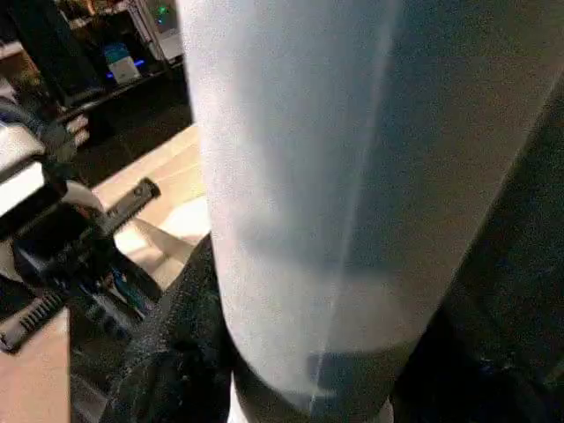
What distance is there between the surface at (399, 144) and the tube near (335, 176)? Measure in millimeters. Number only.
8
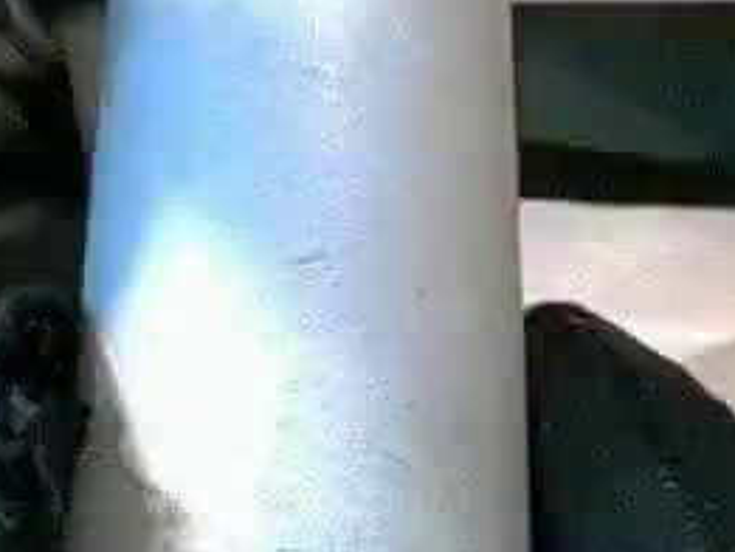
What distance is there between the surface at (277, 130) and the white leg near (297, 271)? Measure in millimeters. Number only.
12
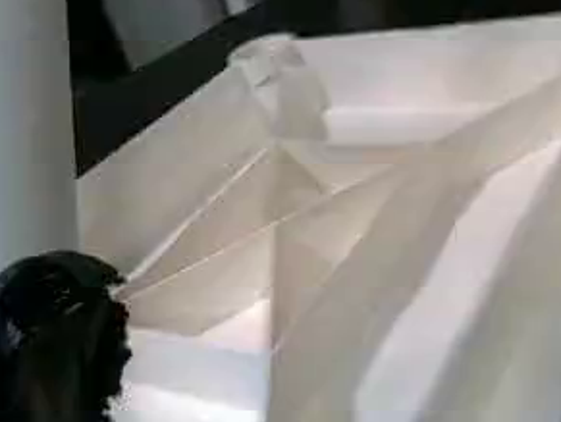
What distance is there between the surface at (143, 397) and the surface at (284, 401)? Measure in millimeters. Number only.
73
